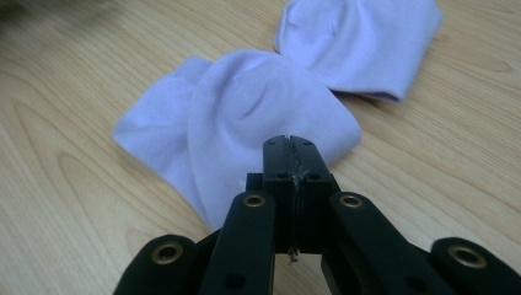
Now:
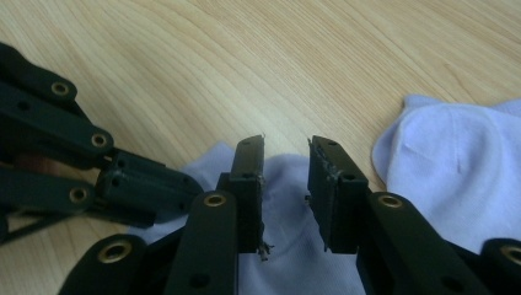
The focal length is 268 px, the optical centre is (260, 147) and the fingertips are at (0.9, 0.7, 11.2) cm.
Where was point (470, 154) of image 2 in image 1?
[339, 21]
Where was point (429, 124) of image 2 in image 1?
[306, 4]
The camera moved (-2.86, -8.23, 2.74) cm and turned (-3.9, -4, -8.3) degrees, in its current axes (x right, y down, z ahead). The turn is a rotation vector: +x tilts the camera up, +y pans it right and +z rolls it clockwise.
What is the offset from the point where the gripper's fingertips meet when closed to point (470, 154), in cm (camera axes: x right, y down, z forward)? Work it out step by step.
Match in image 1: (339, 21)
Lens distortion: small
Without the rotation = (339, 21) rotated by (3.9, 4, 8.3) degrees = (383, 9)
Parallax in y = 9 - 154 = -145 px
Pixels from centre = 9 - 147 = -138 px
Depth = (focal length * move down - pixels from centre * move ahead) / parallax = (268 * (-8.23) - (-138) * 2.74) / (-145) = (-2205.64 - (-378.12)) / (-145) = -1827.52 / (-145) = 12.6 cm
Right of the camera = (x - centre x) * depth / focal length = (470 - 260) * 12.6 / 268 = 9.9 cm
Down from the camera = (y - centre y) * depth / focal length = (154 - 147) * 12.6 / 268 = 0.3 cm
From the fingertips = (right, down, depth) - fingertips = (9.9, 0.3, 12.6) - (0.9, 0.7, 11.2) = (9.0, -0.4, 1.4) cm
Is that point where the fingertips would close? no
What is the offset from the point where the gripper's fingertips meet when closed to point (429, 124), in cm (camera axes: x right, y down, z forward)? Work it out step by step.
Match in image 1: (306, 4)
Lens distortion: small
Without the rotation = (306, 4) rotated by (3.9, 4, 8.3) degrees = (351, -13)
Parallax in y = -13 - 124 = -137 px
Pixels from centre = -13 - 147 = -160 px
Depth = (focal length * move down - pixels from centre * move ahead) / parallax = (268 * (-8.23) - (-160) * 2.74) / (-137) = (-2205.64 - (-438.4)) / (-137) = -1767.24 / (-137) = 12.9 cm
Right of the camera = (x - centre x) * depth / focal length = (429 - 260) * 12.9 / 268 = 8.1 cm
Down from the camera = (y - centre y) * depth / focal length = (124 - 147) * 12.9 / 268 = -1.1 cm
From the fingertips = (right, down, depth) - fingertips = (8.1, -1.1, 12.9) - (0.9, 0.7, 11.2) = (7.2, -1.8, 1.7) cm
Is that point where the fingertips would close? no
